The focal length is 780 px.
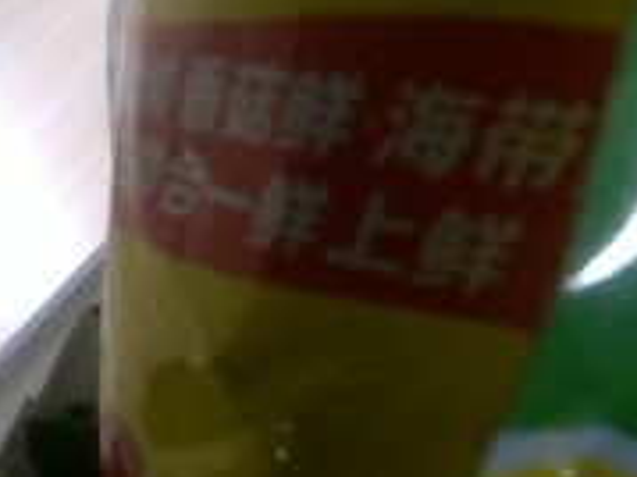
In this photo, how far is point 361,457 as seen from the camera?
0.174 feet

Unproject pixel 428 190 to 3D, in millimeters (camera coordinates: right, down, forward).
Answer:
(7, -3, 50)

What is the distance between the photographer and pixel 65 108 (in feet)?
1.318

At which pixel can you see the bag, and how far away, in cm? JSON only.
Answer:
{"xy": [364, 282], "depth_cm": 5.1}

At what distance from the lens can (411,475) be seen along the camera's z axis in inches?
2.09

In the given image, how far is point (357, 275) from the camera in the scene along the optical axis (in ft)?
0.168

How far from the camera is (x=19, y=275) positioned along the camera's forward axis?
0.515 m

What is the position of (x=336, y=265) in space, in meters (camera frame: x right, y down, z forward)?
(0.001, 0.002, 0.051)

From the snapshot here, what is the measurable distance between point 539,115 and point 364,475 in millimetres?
26

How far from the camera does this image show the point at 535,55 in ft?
0.155

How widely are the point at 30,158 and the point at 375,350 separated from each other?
1.295ft

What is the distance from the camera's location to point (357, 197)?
50 millimetres

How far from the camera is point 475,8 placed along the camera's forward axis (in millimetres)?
47
